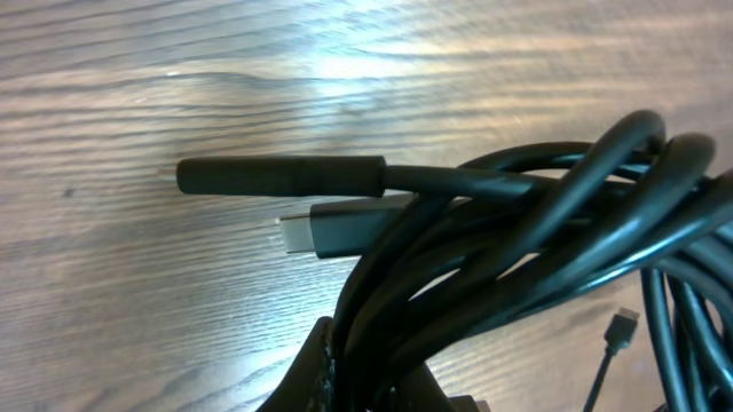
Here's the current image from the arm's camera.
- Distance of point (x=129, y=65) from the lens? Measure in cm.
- Close to 16.9 cm.
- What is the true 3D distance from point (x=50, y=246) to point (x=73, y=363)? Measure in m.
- That's roughly 0.067 m.
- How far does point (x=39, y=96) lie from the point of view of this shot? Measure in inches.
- Depth: 6.5 in.
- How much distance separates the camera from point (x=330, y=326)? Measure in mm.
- Somewhere near 86 mm.
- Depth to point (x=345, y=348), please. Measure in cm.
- Approximately 7.7 cm.
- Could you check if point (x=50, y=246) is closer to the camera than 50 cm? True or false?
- True
